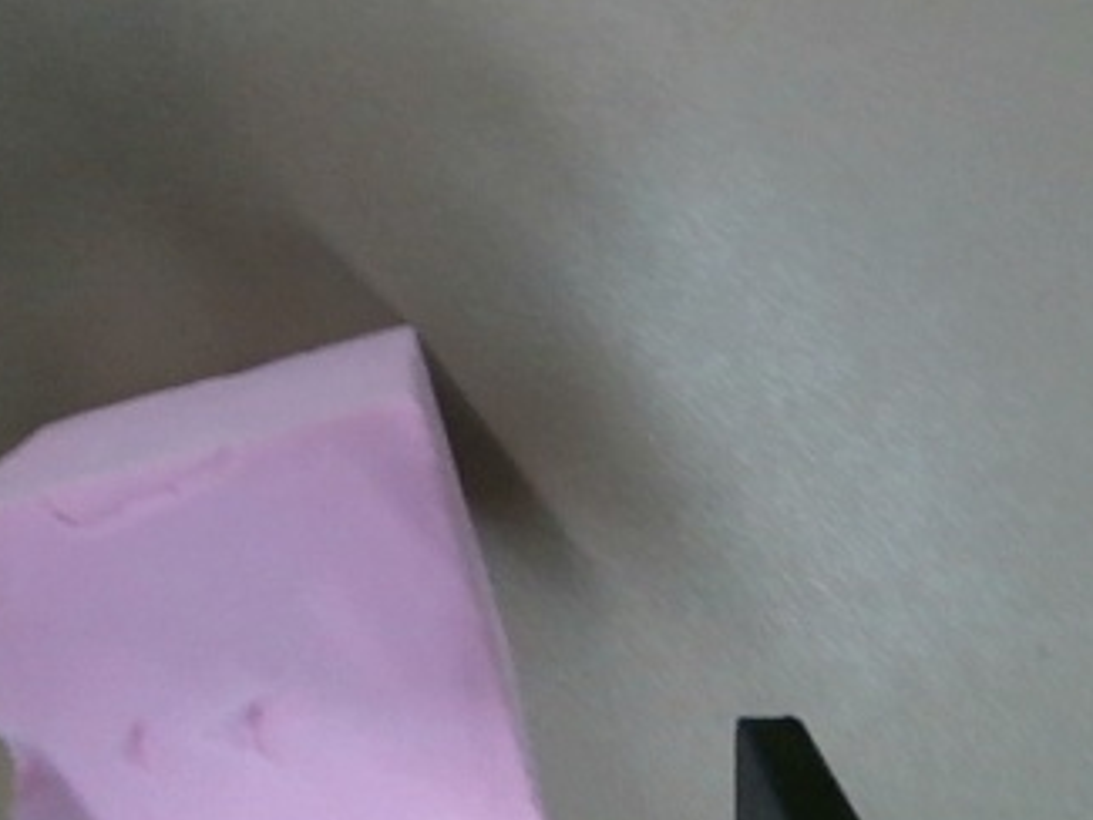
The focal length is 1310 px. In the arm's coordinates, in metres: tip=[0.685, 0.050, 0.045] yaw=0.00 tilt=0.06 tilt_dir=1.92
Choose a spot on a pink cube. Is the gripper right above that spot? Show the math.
Pink cube: pixel (253, 680)
Where the gripper would land: (356, 737)
Offset right in the picture ≈ -0.010 m
Offset up in the picture ≈ 0.014 m
Picture right, in the arm's axes = (cos(yaw), sin(yaw)) = (cos(0.00), sin(0.00)) = (1.000, 0.000)
Picture up, in the arm's axes = (-sin(yaw), cos(yaw)) = (0.000, 1.000)
Move = offset right * picture right + offset up * picture up = -0.010 * (1.000, 0.000) + 0.014 * (0.000, 1.000) = (-0.010, 0.014) m
Target = tip + move = (0.685, 0.050) + (-0.010, 0.014) = (0.675, 0.064) m
Length of the move = sqrt((-0.010)^2 + 0.014^2) = 0.017 m
Lined up (within 0.02 m)? 0.017 < 0.02, so yes
